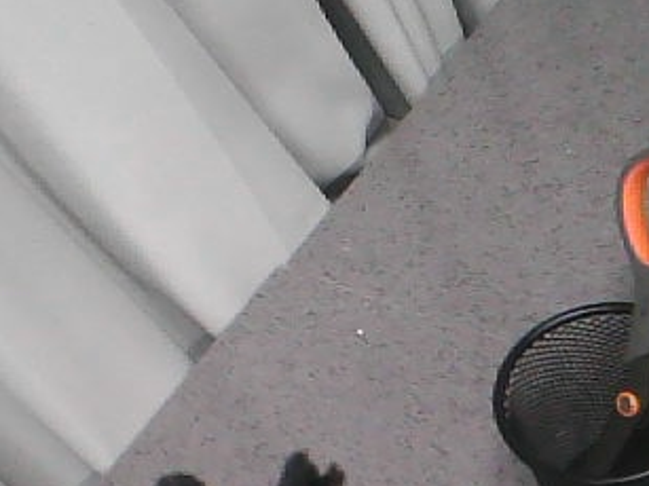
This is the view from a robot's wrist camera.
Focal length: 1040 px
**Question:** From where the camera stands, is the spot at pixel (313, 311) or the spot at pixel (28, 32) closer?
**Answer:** Between the spot at pixel (28, 32) and the spot at pixel (313, 311), the nearer to the camera turns out to be the spot at pixel (28, 32).

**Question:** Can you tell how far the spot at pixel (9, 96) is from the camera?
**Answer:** Seen from the camera, the spot at pixel (9, 96) lies at a depth of 53.2 cm.

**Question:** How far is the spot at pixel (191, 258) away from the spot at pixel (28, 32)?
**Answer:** The distance of the spot at pixel (191, 258) from the spot at pixel (28, 32) is about 18.3 cm.

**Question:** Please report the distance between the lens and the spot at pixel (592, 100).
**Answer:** The camera sees the spot at pixel (592, 100) at a depth of 70.6 cm.

